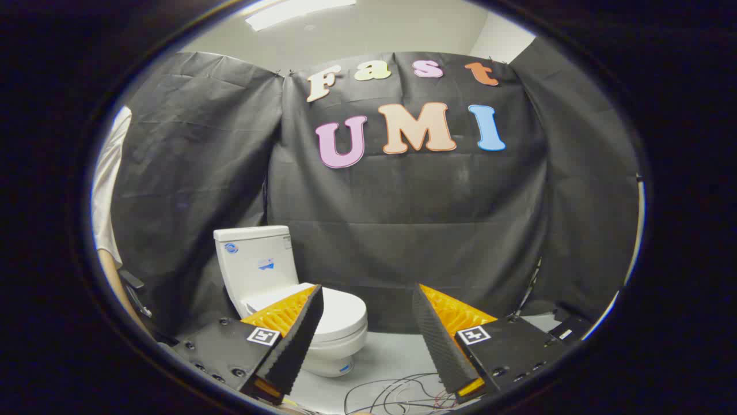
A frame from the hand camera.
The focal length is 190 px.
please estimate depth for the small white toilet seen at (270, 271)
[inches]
25.9
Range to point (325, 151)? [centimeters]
89.4
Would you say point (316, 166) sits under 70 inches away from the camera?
Yes
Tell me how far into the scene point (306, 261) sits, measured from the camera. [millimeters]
939
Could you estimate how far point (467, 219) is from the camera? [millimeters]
747
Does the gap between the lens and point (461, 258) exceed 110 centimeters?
No
